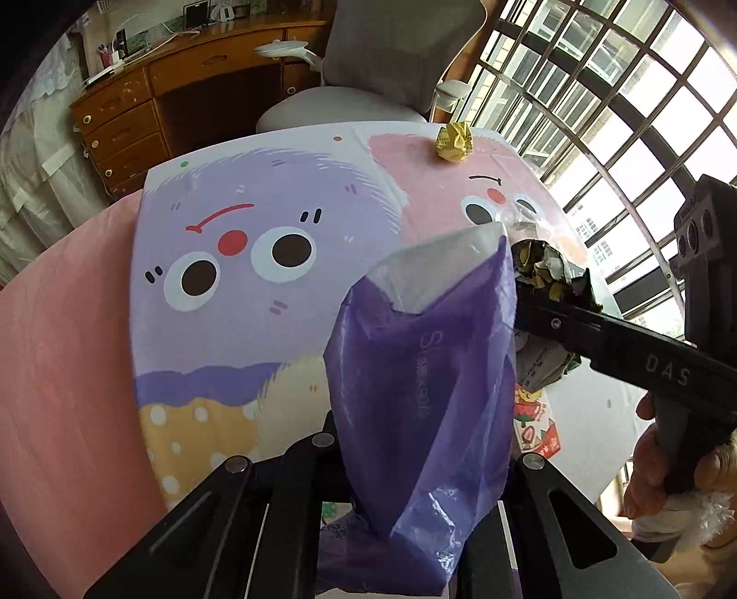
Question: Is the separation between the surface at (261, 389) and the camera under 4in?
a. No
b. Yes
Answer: a

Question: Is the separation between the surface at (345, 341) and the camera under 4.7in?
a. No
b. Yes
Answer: b

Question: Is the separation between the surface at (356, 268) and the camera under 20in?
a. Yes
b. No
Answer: a

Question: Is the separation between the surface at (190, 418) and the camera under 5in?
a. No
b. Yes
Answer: a

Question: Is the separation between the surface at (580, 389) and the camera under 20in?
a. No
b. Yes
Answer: b

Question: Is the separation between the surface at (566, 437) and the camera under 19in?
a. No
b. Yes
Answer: b

